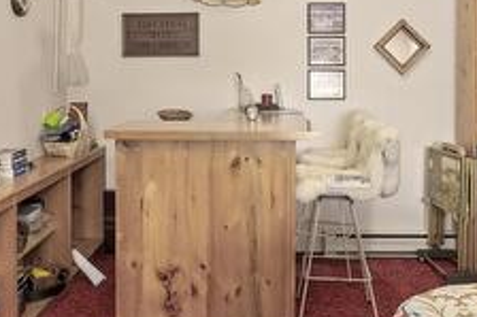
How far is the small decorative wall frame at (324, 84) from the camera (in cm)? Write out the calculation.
Edge pixels: (307, 84), (345, 84)
Physical size ≈ 29.9 cm
Size in pixels = 345 − 307 = 38 px
Focal length ≈ 530 px
Distance = focal length × physical size ÷ size in pixels = 530 × 29.9 ÷ 38 = 417.0 cm
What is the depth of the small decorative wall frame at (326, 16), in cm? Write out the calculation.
Edge pixels: (306, 18), (345, 18)
Physical size ≈ 30.3 cm
Size in pixels = 345 − 306 = 39 px
Distance = focal length × physical size ÷ size in pixels = 530 × 30.3 ÷ 39 = 411.8 cm
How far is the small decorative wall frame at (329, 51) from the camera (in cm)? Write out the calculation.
Edge pixels: (307, 51), (345, 51)
Physical size ≈ 29.1 cm
Size in pixels = 345 − 307 = 38 px
Distance = focal length × physical size ÷ size in pixels = 530 × 29.1 ÷ 38 = 405.9 cm
